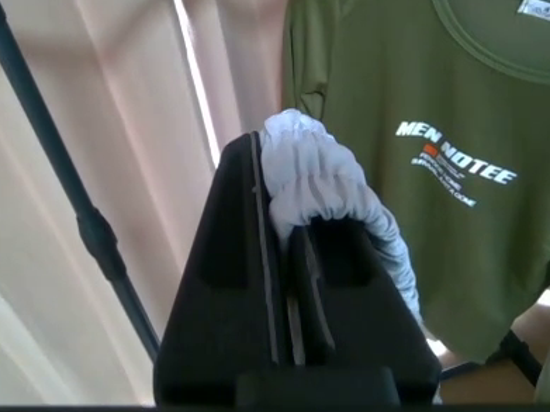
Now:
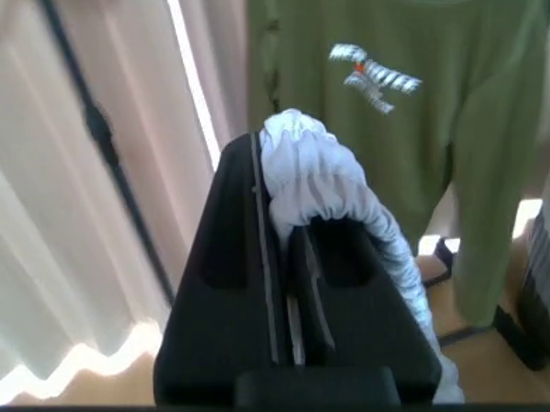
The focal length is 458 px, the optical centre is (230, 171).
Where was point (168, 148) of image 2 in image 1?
[182, 226]
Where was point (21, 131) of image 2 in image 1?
[4, 212]
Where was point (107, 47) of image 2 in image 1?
[108, 114]
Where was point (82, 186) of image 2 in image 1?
[79, 269]
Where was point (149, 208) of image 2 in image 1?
[160, 291]
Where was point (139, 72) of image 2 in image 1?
[148, 142]
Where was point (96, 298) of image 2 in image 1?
[97, 385]
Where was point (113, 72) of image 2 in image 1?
[115, 143]
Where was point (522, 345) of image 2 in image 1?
out of view
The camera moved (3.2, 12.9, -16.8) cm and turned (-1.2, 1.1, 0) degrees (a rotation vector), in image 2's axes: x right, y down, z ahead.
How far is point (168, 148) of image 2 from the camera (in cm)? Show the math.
Same point in image 1: (182, 226)
Lens distortion: small
Without the rotation = (182, 226) rotated by (1.2, -1.1, 0) degrees = (173, 216)
Shift in y = 216 − 148 = 68 px
Pixels from centre = 216 − 171 = 45 px
Depth = (focal length × move down − pixels from centre × move ahead) / shift = (458 × 12.9 − 45 × (-16.8)) / 68 = (5908.2 − (-756)) / 68 = 6664.2 / 68 = 98.0 cm
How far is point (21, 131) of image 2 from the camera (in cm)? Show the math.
Same point in image 1: (4, 212)
Lens distortion: small
Without the rotation = (4, 212) rotated by (1.2, -1.1, 0) degrees = (-7, 203)
Shift in y = 203 − 131 = 72 px
Pixels from centre = 203 − 171 = 32 px
Depth = (focal length × move down − pixels from centre × move ahead) / shift = (458 × 12.9 − 32 × (-16.8)) / 72 = (5908.2 − (-537.6)) / 72 = 6445.8 / 72 = 89.5 cm
